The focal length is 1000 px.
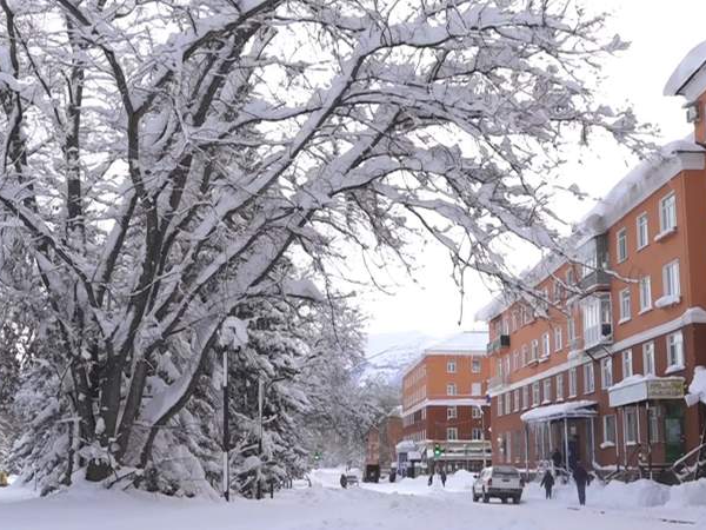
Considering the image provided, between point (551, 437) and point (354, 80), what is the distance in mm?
46909

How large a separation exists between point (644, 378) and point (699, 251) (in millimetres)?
5203

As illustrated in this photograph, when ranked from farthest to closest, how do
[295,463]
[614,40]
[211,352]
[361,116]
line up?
[295,463]
[211,352]
[361,116]
[614,40]

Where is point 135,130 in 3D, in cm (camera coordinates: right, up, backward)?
(-297, 185, -1384)

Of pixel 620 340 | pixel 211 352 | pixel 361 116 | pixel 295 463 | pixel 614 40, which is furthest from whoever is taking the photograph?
pixel 620 340

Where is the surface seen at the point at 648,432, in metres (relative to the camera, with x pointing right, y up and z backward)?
(11.98, -6.79, -40.36)

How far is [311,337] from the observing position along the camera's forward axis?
1354 inches

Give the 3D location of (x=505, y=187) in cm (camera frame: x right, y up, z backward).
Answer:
(213, 108, -1400)

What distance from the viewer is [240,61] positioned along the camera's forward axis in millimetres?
15840

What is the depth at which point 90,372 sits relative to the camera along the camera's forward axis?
16853 mm

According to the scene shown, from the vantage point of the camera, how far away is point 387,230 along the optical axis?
1555 cm

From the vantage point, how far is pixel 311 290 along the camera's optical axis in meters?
17.1

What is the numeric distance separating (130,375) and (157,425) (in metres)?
1.59

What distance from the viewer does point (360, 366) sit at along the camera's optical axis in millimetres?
36599

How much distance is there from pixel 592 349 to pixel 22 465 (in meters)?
26.6

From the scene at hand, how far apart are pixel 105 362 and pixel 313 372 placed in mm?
20510

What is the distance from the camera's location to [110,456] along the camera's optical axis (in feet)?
51.4

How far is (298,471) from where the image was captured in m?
36.3

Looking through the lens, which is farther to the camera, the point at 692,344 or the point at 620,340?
the point at 620,340

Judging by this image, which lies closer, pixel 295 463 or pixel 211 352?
pixel 211 352

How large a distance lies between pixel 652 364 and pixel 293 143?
101 ft

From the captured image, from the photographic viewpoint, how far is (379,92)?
44.8 ft

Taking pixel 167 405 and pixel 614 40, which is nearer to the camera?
pixel 614 40
